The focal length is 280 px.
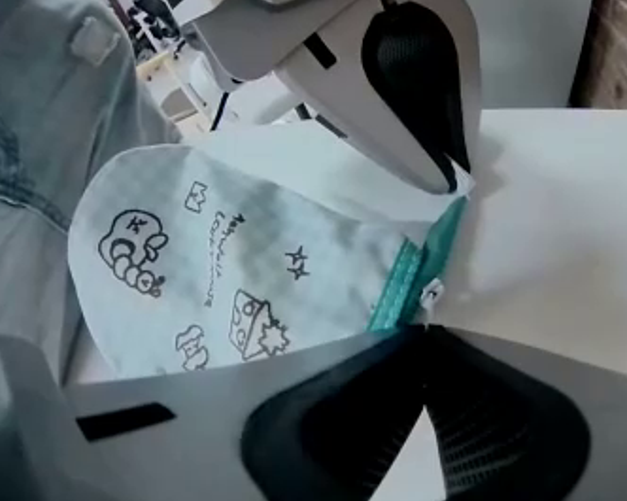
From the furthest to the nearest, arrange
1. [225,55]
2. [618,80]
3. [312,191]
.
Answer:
[618,80]
[312,191]
[225,55]

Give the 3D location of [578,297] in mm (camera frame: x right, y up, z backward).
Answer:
(110, -28, -89)

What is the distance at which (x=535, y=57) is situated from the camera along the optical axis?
0.342 meters

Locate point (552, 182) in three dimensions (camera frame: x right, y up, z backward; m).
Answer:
(0.126, 0.033, -0.113)

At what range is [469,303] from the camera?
115 millimetres

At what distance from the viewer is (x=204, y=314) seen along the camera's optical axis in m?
0.143

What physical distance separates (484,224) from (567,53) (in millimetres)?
538

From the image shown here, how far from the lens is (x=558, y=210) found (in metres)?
0.107

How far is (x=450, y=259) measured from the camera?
0.127 m

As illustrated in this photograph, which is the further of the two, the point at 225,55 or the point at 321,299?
the point at 321,299

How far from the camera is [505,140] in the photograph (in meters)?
0.138

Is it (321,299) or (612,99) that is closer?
(321,299)

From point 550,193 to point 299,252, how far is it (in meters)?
0.133

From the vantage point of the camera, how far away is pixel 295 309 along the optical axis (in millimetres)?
123

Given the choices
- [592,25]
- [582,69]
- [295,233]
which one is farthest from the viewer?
[582,69]

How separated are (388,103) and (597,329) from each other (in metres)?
0.135

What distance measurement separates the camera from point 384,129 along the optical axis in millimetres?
109

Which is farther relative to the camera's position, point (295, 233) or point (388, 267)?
point (295, 233)

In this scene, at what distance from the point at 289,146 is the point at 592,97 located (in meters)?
0.671

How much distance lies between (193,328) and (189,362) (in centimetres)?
1.6

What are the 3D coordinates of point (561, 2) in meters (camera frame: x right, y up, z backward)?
(0.379, 0.412, -0.232)

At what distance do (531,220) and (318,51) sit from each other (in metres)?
0.126

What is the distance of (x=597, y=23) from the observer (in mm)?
258
